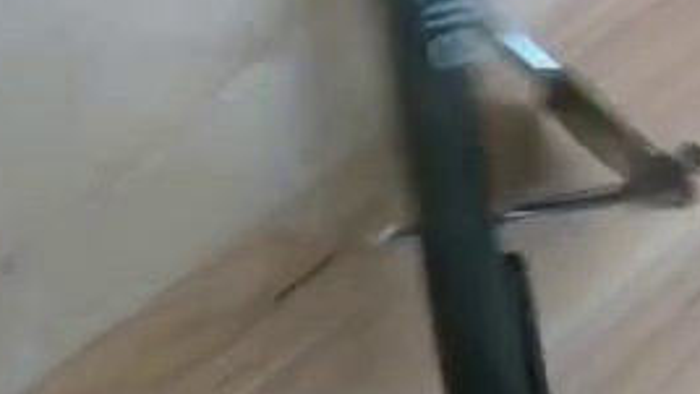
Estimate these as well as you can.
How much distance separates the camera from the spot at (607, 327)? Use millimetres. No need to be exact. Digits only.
133

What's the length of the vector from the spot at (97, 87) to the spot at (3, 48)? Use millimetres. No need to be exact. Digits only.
10

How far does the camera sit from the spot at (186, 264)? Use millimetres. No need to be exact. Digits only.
107

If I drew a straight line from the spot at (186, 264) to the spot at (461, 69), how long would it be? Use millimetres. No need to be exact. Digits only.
41

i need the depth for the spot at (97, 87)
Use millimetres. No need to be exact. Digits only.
101

